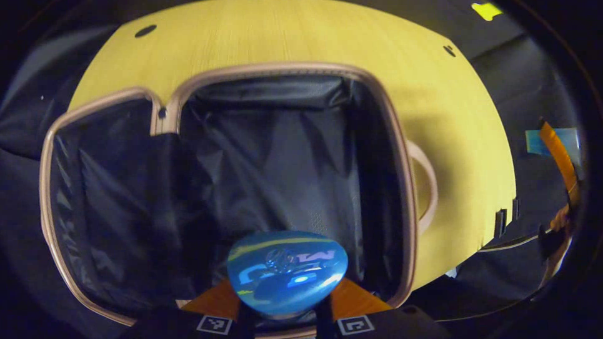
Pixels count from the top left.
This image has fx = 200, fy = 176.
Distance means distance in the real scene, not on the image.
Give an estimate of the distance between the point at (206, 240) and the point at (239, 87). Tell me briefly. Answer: About 6.9 in apart.
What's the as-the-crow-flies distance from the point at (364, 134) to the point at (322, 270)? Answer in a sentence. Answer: I'd say 6.8 in.
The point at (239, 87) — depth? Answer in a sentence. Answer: Its depth is about 7.0 in.
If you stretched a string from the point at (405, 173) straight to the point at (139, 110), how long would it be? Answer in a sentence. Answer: I get 10.6 in.
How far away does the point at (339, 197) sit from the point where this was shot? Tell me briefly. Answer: 8.6 in, roughly.
